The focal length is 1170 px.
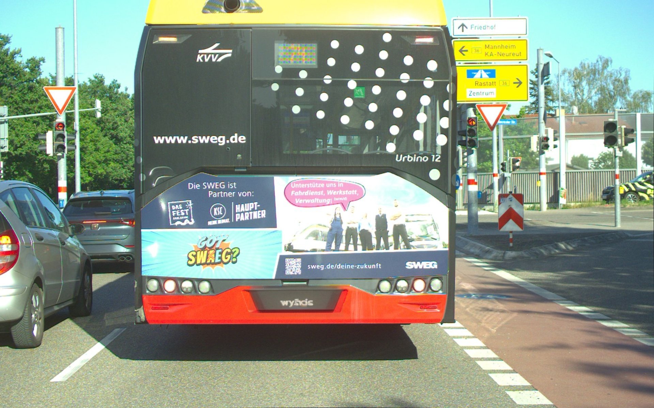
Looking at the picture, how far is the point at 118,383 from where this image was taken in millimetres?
8913

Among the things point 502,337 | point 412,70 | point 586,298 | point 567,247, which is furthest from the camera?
point 567,247

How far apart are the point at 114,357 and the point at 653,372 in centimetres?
455

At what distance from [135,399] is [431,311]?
2.41 metres

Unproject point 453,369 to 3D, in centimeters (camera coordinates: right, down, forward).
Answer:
(106, 139, 965)

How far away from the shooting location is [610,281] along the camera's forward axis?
18104 millimetres

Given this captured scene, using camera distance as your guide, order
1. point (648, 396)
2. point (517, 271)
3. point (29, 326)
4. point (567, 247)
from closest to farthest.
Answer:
point (648, 396), point (29, 326), point (517, 271), point (567, 247)

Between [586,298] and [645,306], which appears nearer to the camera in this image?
[645,306]

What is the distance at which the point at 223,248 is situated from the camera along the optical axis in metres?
9.03

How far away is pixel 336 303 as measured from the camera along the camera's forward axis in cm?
920

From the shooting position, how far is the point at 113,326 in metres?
12.5

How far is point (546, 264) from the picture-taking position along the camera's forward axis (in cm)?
2137

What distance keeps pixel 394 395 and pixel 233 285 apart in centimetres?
158

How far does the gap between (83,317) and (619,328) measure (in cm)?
596

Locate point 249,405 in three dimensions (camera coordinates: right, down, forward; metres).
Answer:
(-0.52, 1.43, 8.14)

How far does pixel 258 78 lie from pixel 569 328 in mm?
5004

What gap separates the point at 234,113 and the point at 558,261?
1481 centimetres

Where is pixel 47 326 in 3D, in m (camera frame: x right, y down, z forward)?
(-2.58, 1.17, 10.86)

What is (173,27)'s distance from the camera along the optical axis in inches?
358

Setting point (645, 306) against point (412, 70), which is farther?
point (645, 306)

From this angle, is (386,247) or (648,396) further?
(386,247)

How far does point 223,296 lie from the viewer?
899cm

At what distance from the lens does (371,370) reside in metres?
9.44
